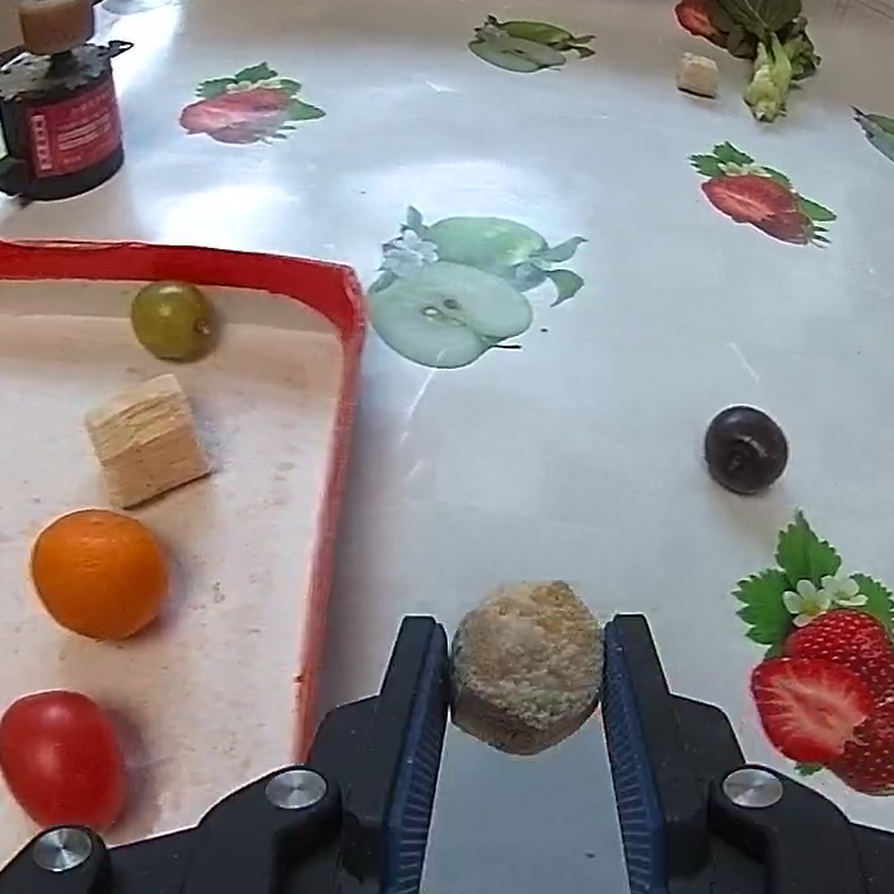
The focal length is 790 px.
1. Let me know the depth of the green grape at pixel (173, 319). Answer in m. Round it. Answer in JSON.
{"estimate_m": 0.23}
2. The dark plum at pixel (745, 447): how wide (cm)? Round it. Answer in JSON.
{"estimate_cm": 3}
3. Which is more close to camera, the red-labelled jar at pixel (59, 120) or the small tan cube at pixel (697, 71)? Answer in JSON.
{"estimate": "red-labelled jar"}
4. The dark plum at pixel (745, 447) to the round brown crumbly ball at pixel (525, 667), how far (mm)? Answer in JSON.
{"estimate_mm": 146}
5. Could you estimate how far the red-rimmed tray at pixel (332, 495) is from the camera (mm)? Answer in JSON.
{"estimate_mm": 191}
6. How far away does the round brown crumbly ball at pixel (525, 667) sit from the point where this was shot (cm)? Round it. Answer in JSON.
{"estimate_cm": 11}
